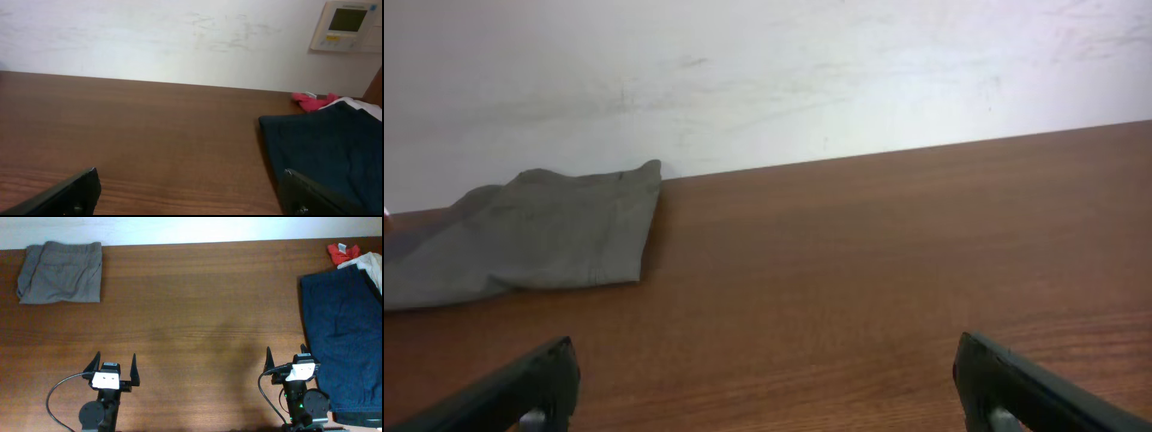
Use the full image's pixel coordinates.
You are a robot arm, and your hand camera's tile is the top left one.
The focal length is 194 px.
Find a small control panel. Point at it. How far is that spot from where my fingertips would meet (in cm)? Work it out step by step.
Where the fingertips would meet: pixel (188, 177), depth: about 9.5 cm
Small control panel: pixel (345, 24), depth: about 52.7 cm
Ahead = object depth - fingertip depth = 52.7 - 9.5 = 43.2 cm
Right of the fingertips: about 43.1 cm
Down from the fingertips: about -26.2 cm
Distance = sqrt(ahead^2 + right^2 + down^2) = sqrt(43.2^2 + 43.1^2 + (-26.2)^2) = 66.4 cm
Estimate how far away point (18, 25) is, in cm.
55.3
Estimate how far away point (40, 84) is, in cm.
55.7
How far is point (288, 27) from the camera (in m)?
0.538
